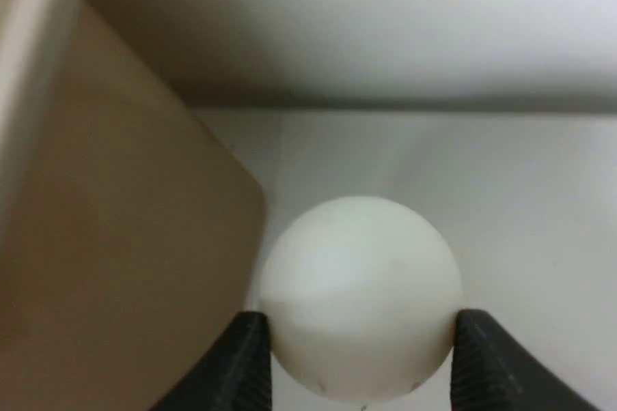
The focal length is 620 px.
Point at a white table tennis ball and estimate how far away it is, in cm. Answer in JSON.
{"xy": [359, 302], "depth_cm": 11.4}
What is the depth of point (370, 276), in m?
0.115
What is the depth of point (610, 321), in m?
0.122
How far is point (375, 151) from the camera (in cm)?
17.3
